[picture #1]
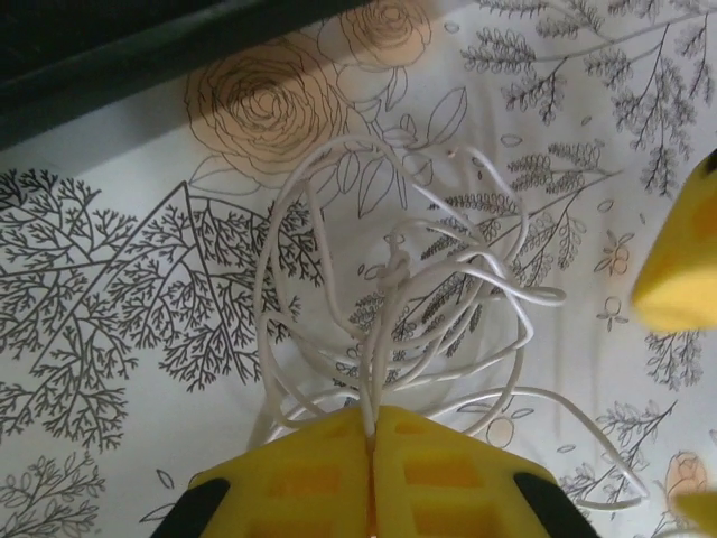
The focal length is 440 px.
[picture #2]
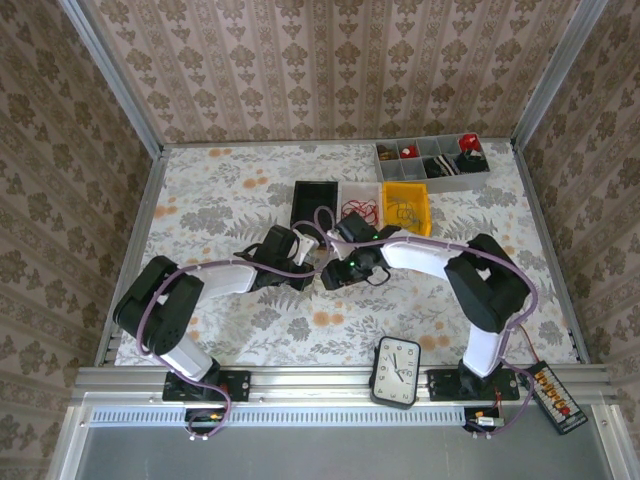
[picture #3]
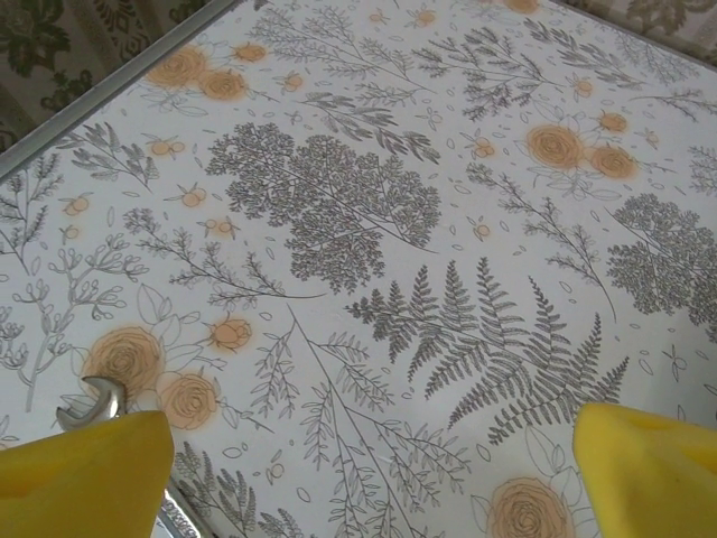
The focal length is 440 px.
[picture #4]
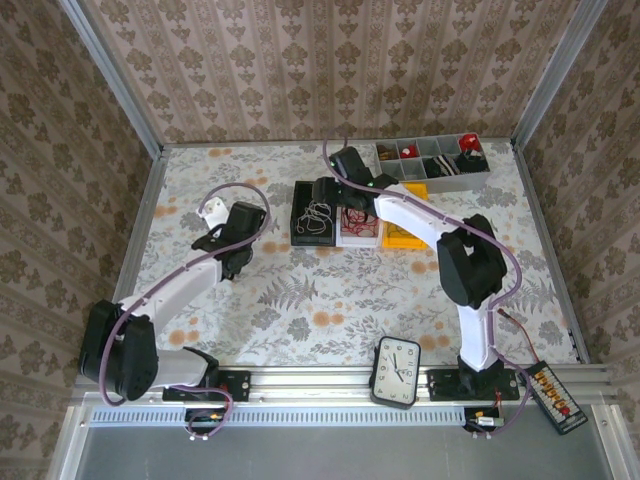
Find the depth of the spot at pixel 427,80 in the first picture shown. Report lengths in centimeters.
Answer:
12
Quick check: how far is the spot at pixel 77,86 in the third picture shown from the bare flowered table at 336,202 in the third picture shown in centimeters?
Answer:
26
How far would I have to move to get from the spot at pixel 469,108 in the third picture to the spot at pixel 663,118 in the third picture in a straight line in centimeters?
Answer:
15
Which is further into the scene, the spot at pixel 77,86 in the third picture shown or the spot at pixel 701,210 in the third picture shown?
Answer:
spot at pixel 77,86 in the third picture shown
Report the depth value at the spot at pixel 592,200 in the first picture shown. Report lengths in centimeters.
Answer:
13
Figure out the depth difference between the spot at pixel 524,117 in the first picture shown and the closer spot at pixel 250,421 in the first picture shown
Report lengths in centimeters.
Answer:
3
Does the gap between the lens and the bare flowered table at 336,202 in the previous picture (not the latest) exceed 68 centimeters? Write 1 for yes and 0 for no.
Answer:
0
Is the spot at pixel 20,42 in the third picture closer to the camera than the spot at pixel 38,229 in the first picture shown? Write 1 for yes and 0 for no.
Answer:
0
